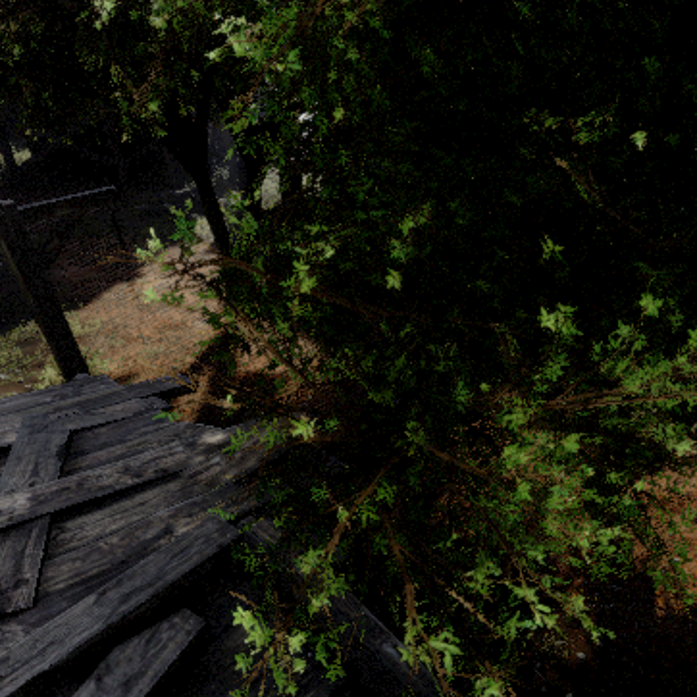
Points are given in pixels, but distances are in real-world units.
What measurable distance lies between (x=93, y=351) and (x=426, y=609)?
10.8m

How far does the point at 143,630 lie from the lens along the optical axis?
417 centimetres

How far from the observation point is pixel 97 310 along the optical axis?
1766 centimetres

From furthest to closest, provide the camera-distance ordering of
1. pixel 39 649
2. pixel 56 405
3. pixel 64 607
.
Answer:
pixel 56 405
pixel 64 607
pixel 39 649

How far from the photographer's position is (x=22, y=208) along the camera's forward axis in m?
8.57

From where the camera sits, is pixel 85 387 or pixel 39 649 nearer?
pixel 39 649

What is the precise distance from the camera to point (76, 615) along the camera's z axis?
4.20m

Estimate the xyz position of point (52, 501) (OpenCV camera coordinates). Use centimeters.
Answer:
(-241, 132, 556)

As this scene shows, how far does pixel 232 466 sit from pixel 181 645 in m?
2.25

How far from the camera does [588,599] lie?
7.63 metres

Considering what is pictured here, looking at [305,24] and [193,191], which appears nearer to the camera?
[305,24]

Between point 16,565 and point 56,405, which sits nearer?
point 16,565

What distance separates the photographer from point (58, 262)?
21.3 metres

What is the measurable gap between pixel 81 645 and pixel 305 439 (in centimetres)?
272

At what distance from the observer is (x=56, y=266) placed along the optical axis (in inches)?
827

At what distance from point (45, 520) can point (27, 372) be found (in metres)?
10.7

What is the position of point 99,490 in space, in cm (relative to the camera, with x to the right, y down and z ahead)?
(-211, 128, 574)

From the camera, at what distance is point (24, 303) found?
61.0 ft

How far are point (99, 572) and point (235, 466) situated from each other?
1.51 meters

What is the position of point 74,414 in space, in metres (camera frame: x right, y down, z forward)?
(-2.95, 0.79, 7.40)

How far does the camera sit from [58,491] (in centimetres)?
570

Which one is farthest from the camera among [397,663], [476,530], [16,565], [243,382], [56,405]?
[243,382]

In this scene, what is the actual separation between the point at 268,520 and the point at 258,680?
3.84ft
